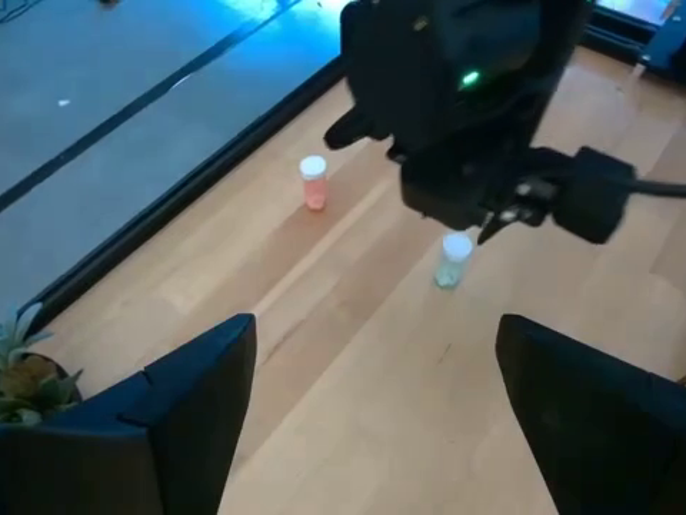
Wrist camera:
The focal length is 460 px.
The spot at pixel (147, 59) has a depth from the camera of 2116 mm.
The estimated distance from the spot at pixel (13, 417) to the pink bottle at (313, 182) is 314 mm.
From the viewpoint of this photo, the spot at pixel (636, 303) is 446 mm away.
The camera is separated from the pink bottle at (313, 182) by 470 mm.
Comparing the spot at pixel (5, 418) and the spot at pixel (386, 314), the more distant object is the spot at pixel (386, 314).
Between the spot at pixel (486, 92) and the spot at pixel (69, 401), the one that comes first in depth is the spot at pixel (486, 92).
